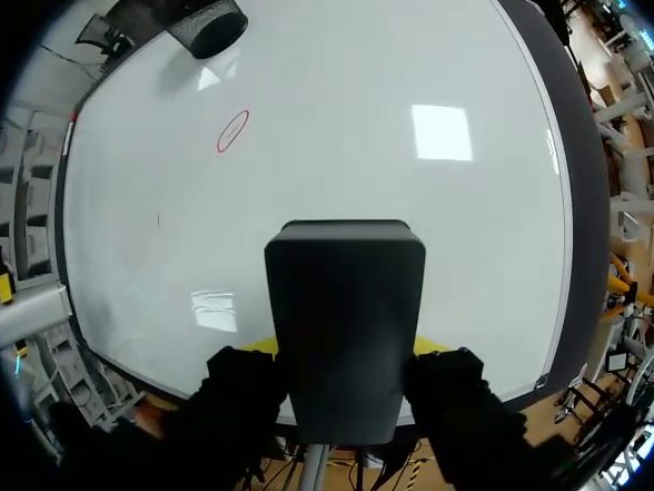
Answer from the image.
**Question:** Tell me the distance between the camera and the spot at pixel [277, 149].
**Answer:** 18.5 cm

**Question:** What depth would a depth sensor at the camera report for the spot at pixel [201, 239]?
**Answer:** 20.4 cm

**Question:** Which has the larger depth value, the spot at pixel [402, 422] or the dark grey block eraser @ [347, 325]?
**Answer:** the spot at pixel [402, 422]

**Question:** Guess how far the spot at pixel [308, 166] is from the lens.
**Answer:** 18.3 cm

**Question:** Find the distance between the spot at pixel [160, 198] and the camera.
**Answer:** 20.8 cm

